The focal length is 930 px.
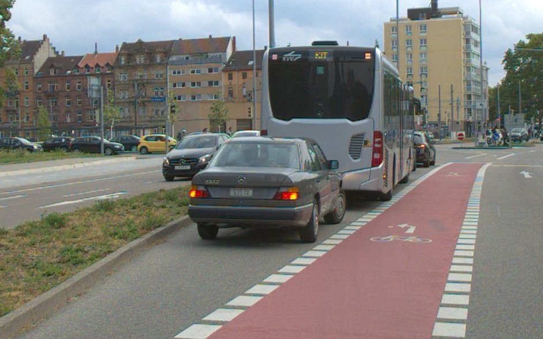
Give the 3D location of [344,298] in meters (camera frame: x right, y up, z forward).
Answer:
(0.68, -1.15, 8.69)

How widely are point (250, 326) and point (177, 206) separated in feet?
36.7

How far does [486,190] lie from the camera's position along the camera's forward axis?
2489 cm

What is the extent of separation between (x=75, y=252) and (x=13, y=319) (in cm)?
381

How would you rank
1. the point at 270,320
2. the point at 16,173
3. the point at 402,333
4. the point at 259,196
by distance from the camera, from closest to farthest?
1. the point at 402,333
2. the point at 270,320
3. the point at 259,196
4. the point at 16,173

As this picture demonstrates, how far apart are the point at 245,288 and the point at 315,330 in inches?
79.5

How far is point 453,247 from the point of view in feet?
41.7

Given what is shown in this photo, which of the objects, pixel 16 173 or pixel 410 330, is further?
pixel 16 173

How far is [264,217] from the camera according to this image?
12174mm

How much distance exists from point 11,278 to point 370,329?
3.84 metres

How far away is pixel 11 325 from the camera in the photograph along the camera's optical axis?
22.2ft

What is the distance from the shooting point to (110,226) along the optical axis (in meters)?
14.3

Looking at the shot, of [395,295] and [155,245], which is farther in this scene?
[155,245]

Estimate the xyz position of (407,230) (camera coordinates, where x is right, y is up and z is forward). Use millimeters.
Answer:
(2173, -922, 14771)

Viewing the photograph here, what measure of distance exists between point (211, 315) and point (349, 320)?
45.9 inches

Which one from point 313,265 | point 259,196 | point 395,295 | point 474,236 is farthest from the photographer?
point 474,236

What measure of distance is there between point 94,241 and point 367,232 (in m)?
4.45

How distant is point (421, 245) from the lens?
41.9 ft

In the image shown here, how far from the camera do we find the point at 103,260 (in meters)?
10.3

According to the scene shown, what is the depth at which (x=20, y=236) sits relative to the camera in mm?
13094

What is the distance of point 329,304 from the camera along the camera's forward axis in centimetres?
835

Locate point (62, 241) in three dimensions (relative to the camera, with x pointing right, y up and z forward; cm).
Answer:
(-275, -91, 1222)

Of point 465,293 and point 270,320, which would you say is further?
point 465,293
